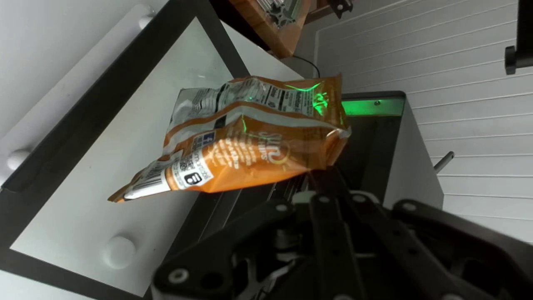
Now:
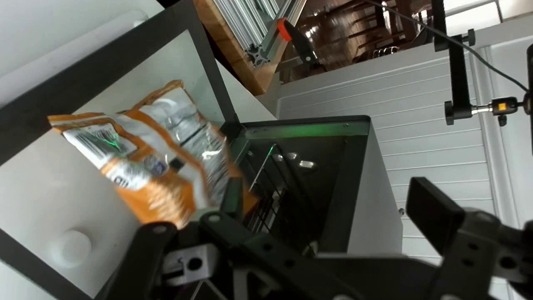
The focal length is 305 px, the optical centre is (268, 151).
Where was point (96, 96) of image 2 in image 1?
[112, 121]
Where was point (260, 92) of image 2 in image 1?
[287, 54]
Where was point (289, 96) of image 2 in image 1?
[328, 27]
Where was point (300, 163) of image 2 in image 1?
hidden
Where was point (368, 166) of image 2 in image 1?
[401, 153]
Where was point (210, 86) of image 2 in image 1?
[229, 72]
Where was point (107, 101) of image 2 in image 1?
[123, 122]
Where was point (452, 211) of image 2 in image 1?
on the gripper
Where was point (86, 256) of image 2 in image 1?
[132, 255]
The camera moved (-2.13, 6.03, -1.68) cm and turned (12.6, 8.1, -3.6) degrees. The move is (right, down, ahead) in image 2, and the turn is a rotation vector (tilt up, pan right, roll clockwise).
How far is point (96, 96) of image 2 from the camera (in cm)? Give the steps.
Same point in image 1: (112, 121)
Lens distortion: small
With the camera's turn undone = (112, 121) rotated by (-12.6, -8.1, 3.6) degrees = (53, 177)
Parallax in y = 177 − 96 = 81 px
Pixels from centre = 177 − 151 = 26 px
Depth = (focal length × move down − pixels from centre × move ahead) / parallax = (305 × 6.03 − 26 × (-1.68)) / 81 = (1839.15 − (-43.68)) / 81 = 1882.83 / 81 = 23.2 cm
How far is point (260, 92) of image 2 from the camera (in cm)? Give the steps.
Same point in image 1: (287, 54)
Lens distortion: small
With the camera's turn undone = (287, 54) rotated by (-12.6, -8.1, 3.6) degrees = (248, 124)
Parallax in y = 124 − 92 = 32 px
Pixels from centre = 124 − 151 = -27 px
Depth = (focal length × move down − pixels from centre × move ahead) / parallax = (305 × 6.03 − (-27) × (-1.68)) / 32 = (1839.15 − 45.36) / 32 = 1793.79 / 32 = 56.1 cm
